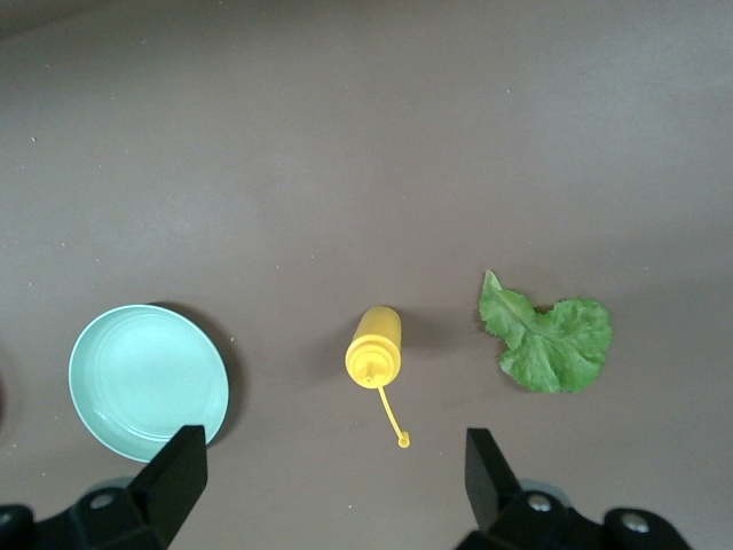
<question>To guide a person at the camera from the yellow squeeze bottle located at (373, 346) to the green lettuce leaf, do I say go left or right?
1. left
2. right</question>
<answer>2</answer>
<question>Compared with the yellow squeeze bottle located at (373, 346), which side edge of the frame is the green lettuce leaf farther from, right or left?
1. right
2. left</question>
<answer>2</answer>
